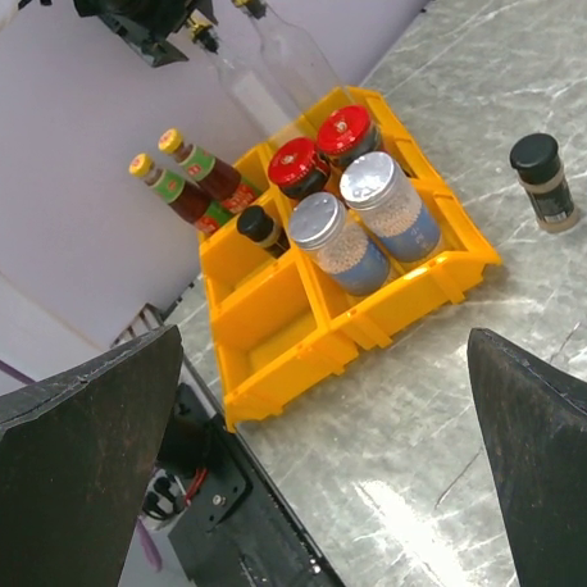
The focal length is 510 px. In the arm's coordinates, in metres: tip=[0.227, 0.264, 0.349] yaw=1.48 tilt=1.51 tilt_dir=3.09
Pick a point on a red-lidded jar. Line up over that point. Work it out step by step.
Red-lidded jar: at (299, 171)
Where the gripper would land: (568, 522)
Error right in the picture ~ -0.166 m
Error up in the picture ~ 0.343 m
Picture right, in the arm's axes = (cos(yaw), sin(yaw)) = (cos(1.48), sin(1.48)) = (0.091, 0.996)
Picture up, in the arm's axes = (-sin(yaw), cos(yaw)) = (-0.996, 0.091)
Move = error right * picture right + error up * picture up = -0.166 * (0.091, 0.996) + 0.343 * (-0.996, 0.091) = (-0.357, -0.134) m
Target = tip + move = (0.227, 0.264) + (-0.357, -0.134) = (-0.130, 0.130) m
Length of the move = sqrt((-0.357)**2 + (-0.134)**2) = 0.381 m
Lined up before the move (within 0.02 m)? 0.381 >= 0.02, so no
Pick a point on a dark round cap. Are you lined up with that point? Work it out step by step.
Dark round cap: at (536, 158)
Where the gripper would land: (568, 522)
Error right in the picture ~ 0.062 m (measured in the arm's xy plane; from this camera angle, the point appears left of the landing spot)
Error up in the picture ~ 0.265 m
Picture right, in the arm's axes = (cos(yaw), sin(yaw)) = (cos(1.48), sin(1.48)) = (0.091, 0.996)
Picture up, in the arm's axes = (-sin(yaw), cos(yaw)) = (-0.996, 0.091)
Move = error right * picture right + error up * picture up = 0.062 * (0.091, 0.996) + 0.265 * (-0.996, 0.091) = (-0.258, 0.086) m
Target = tip + move = (0.227, 0.264) + (-0.258, 0.086) = (-0.031, 0.350) m
Length of the move = sqrt((-0.258)**2 + 0.086**2) = 0.272 m
Lined up (within 0.02 m)? 0.272 >= 0.02, so no
